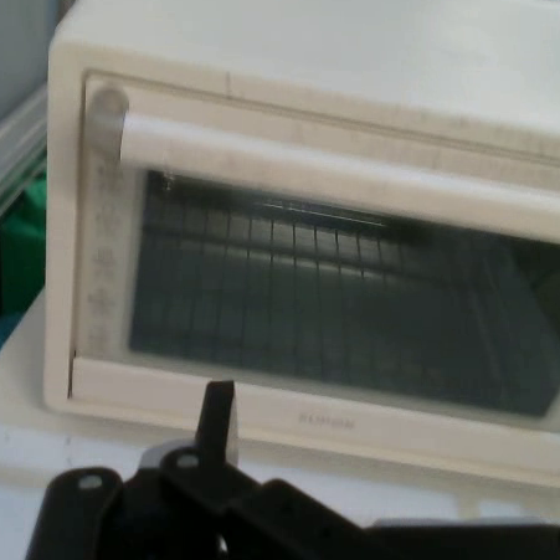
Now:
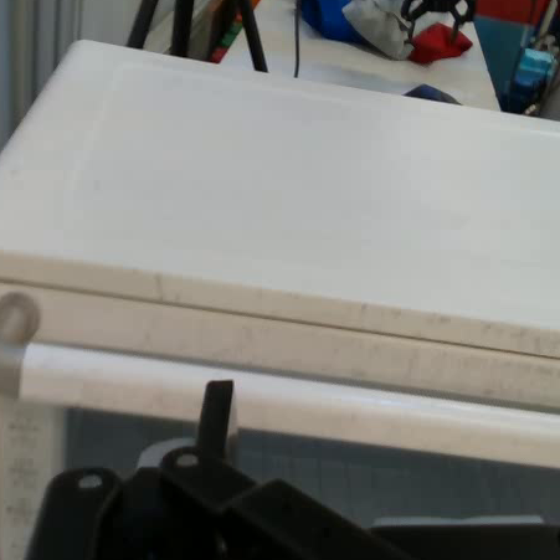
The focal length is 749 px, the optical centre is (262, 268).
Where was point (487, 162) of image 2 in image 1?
[506, 28]
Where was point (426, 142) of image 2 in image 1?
[452, 11]
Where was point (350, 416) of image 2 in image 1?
[384, 185]
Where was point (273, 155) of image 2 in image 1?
[317, 9]
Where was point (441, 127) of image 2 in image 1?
[466, 2]
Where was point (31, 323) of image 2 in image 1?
[123, 109]
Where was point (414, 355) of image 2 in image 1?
[437, 155]
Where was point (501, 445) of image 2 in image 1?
[506, 214]
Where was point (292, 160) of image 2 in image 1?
[334, 13]
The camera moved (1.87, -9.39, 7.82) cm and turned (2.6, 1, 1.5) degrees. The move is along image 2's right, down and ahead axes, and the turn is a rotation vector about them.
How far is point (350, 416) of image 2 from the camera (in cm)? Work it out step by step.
Same point in image 1: (384, 185)
Lens distortion: small
With the camera's turn undone = (384, 185) rotated by (-2.6, -1, -1.5) degrees = (368, 216)
Disparity in y = 216 - 416 = -200 px
Pixels from centre = 216 - 268 = -52 px
Depth = (focal length * move down - pixels from centre * move ahead) / disparity = (749 * (-9.39) - (-52) * 7.82) / (-200) = (-7033.11 - (-406.64)) / (-200) = -6626.47 / (-200) = 33.1 cm
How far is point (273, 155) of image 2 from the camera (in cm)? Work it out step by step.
Same point in image 1: (317, 9)
Lens distortion: small
With the camera's turn undone = (317, 9) rotated by (-2.6, -1, -1.5) degrees = (297, 46)
Disparity in y = 46 - 155 = -109 px
Pixels from centre = 46 - 268 = -222 px
Depth = (focal length * move down - pixels from centre * move ahead) / disparity = (749 * (-9.39) - (-222) * 7.82) / (-109) = (-7033.11 - (-1736.04)) / (-109) = -5297.07 / (-109) = 48.6 cm
